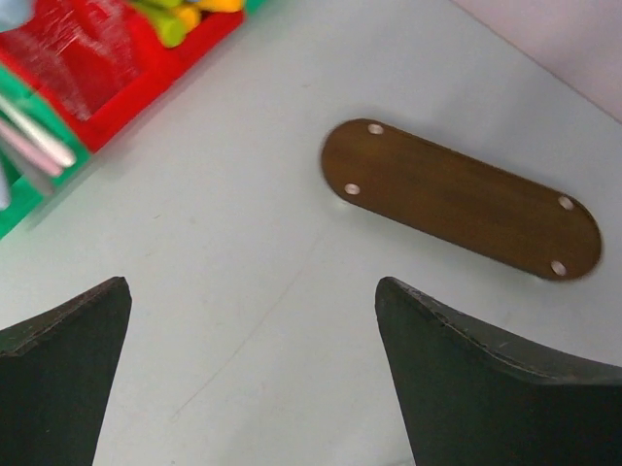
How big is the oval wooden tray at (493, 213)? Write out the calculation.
Real span ≈ 30.5 cm
Edges: (323, 147), (601, 254)
Span in pixels = √((601 - 323)² + (254 - 147)²) = 298 px
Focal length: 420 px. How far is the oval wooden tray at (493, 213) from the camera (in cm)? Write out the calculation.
Distance = focal length × real span / span in pixels = 420 × 30.5 / 298 = 43.0 cm
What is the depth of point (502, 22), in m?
0.533
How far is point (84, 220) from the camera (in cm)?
42.5
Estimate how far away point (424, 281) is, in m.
0.430
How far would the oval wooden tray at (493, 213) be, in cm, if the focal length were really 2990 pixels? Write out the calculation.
Distance = focal length × real span / span in pixels = 2990 × 30.5 / 298 = 306.0 cm
